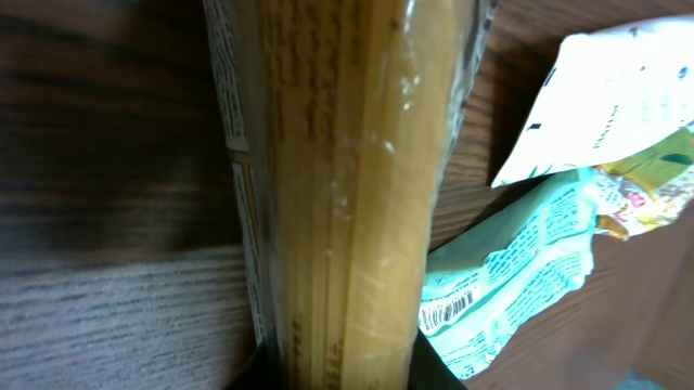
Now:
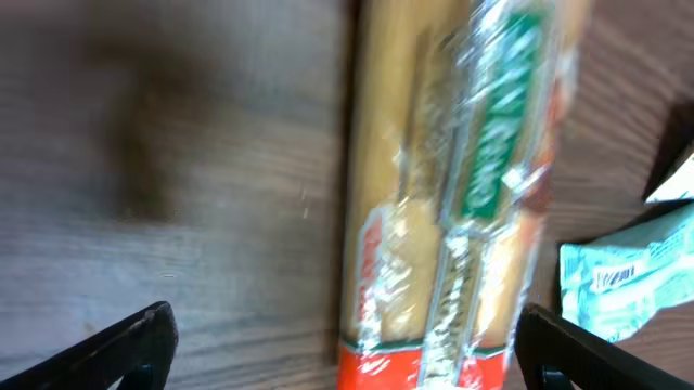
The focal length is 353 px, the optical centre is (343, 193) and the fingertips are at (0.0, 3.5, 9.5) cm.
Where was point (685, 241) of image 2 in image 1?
[542, 232]
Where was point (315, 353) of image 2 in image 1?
out of view
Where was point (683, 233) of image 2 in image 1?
[537, 225]
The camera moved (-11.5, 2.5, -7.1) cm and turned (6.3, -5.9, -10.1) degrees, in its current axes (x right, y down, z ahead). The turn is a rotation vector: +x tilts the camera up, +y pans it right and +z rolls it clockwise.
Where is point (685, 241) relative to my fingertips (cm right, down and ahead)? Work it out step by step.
In image 1: (542, 232)
Lens distortion: small
With the camera's turn undone = (542, 232) rotated by (-6.3, 5.9, 10.1) degrees = (584, 317)
Shift in x = 584 − 685 = -101 px
Pixels from centre = 584 − 343 = 241 px
Depth = (focal length × move right − pixels from centre × move ahead) ÷ shift = (353 × (-11.5) − 241 × (-7.1)) ÷ (-101) = (-4059.5 − (-1711.1)) ÷ (-101) = -2348.4 ÷ (-101) = 23.3 cm
Right of the camera ≈ 22.8 cm
Down from the camera ≈ 3.2 cm
From the fingertips = (right, down, depth) − fingertips = (22.8, 3.2, 23.3) − (0.0, 3.5, 9.5) = (22.8, -0.3, 13.8) cm
Between the fingers? no
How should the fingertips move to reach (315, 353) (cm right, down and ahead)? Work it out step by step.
In image 1: out of view, so can't triangulate
Depth by eye ≈ 16.4 cm
Right of the camera = (x − centre x) × depth ÷ focal length = (315 − 343) × 16.4 ÷ 353 = -1.3 cm
Down from the camera = (y − centre y) × depth ÷ focal length = (353 − 193) × 16.4 ÷ 353 = 7.4 cm
From the fingertips = (right, down, depth) − fingertips = (-1.3, 7.4, 16.4) − (0.0, 3.5, 9.5) = (-1.3, 3.9, 6.9) cm
Between the fingers? no
